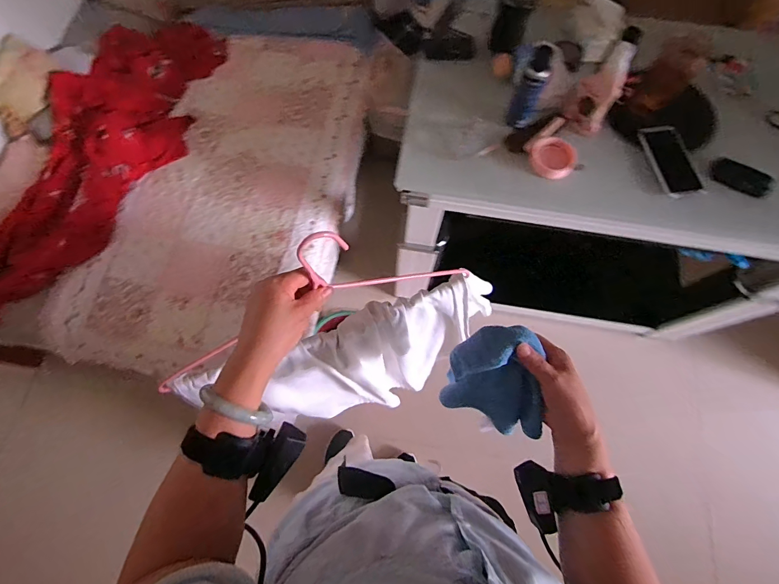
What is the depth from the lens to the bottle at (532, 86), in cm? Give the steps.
Edges: (546, 43), (514, 128)
Actual size across the view: about 17.6 cm
Size in the image = sqrt((546 - 514)^2 + (128 - 43)^2) = 91 px
Focal length: about 380 px
Distance from the camera = focal length * actual size / size in the image = 380 * 17.6 / 91 = 73.5 cm
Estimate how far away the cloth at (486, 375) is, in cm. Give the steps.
Edges: (503, 325), (503, 435)
Actual size across the view: about 13.6 cm
Size in the image = 435 - 325 = 110 px
Distance from the camera = focal length * actual size / size in the image = 380 * 13.6 / 110 = 47.0 cm
